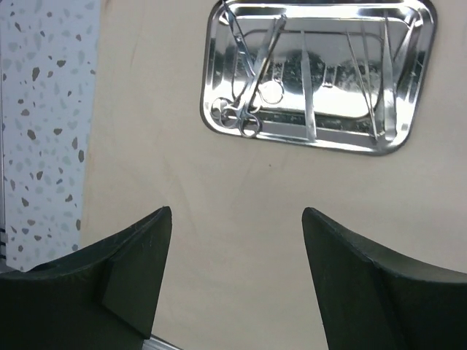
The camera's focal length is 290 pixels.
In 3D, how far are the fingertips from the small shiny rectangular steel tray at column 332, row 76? 24.1 cm
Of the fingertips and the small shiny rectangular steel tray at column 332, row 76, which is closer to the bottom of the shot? the fingertips
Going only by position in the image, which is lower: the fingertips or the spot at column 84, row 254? the spot at column 84, row 254
